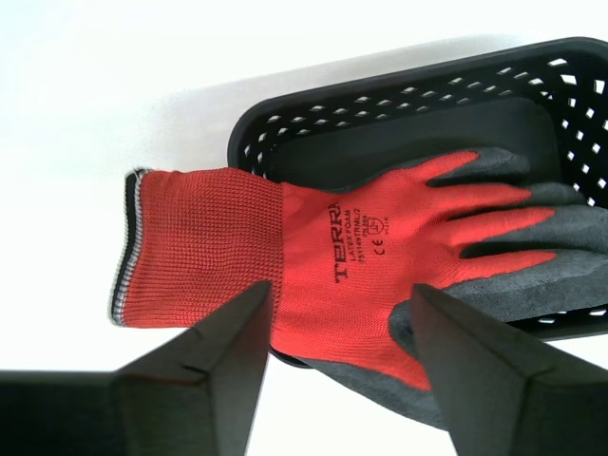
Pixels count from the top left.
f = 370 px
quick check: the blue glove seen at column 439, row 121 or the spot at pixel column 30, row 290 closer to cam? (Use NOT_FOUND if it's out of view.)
NOT_FOUND
Locate the black basket and estimate the distance from the camera (mm). (Use NOT_FOUND if it's out of view.)
column 398, row 104, 202 mm
Give the depth of the spot at pixel column 281, row 236 relative to the camera. Measure in mm.
170 mm
